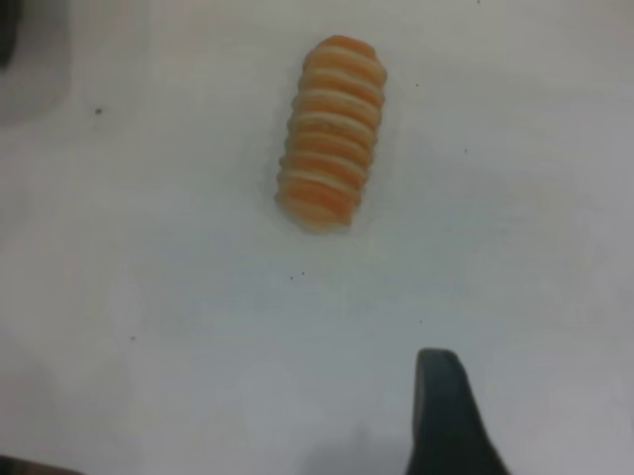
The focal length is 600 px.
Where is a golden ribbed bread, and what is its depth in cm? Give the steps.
Location: (333, 124)
Edges: (288, 123), (374, 142)
Apparent size = sqrt((374 - 288)^2 + (142 - 123)^2) = 88 px
True size ≈ 6.1 cm
Distance = focal length * true size / apparent size = 600 * 6.1 / 88 = 41.6 cm
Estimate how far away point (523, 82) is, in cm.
47.5
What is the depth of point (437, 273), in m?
0.42
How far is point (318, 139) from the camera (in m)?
0.40
